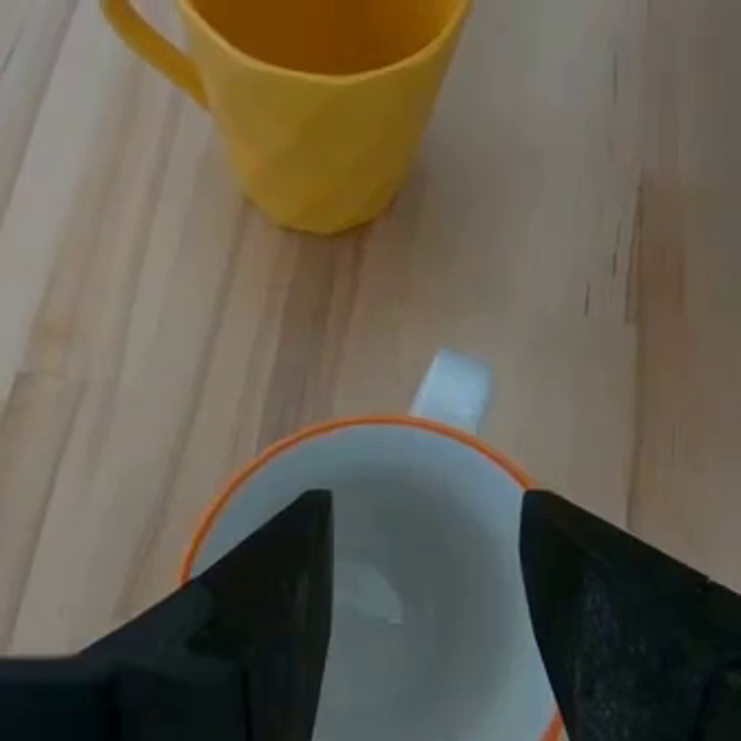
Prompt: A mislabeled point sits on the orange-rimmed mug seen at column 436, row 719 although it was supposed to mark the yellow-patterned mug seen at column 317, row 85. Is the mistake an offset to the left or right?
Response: Right.

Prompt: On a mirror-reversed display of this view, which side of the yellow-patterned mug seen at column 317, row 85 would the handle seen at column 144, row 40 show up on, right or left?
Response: Right.

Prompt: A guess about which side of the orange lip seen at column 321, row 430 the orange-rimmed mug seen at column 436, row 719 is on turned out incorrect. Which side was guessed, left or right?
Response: Left.

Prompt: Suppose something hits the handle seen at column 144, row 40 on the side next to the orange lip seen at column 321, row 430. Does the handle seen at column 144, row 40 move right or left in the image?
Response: Left.

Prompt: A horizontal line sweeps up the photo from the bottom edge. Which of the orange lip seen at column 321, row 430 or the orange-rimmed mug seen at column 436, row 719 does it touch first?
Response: The orange-rimmed mug.

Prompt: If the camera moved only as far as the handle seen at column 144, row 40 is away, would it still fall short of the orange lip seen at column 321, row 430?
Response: No.

